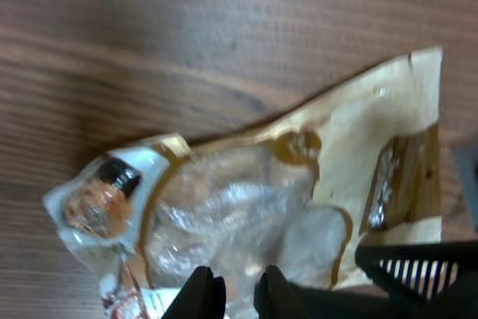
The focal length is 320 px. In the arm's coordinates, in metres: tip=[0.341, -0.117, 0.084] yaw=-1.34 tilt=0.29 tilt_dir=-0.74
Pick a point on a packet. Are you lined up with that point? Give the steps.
Packet: at (317, 184)
Where the gripper would land: (190, 188)
Gap right in the image ≈ 0.078 m
Gap up in the image ≈ -0.004 m
Image right, in the arm's axes = (cos(yaw), sin(yaw)) = (cos(-1.34), sin(-1.34)) = (0.229, -0.973)
Image up, in the arm's axes = (-sin(yaw), cos(yaw)) = (0.973, 0.229)
Move = gap right × image right + gap up × image up = 0.078 × (0.229, -0.973) + (-0.004) × (0.973, 0.229) = (0.014, -0.077) m
New position = tip + move = (0.341, -0.117) + (0.014, -0.077) = (0.355, -0.194) m
Length of the move = √(0.014² + (-0.077)²) = 0.078 m
Lined up (within 0.02 m)? 0.078 ≥ 0.02, so no
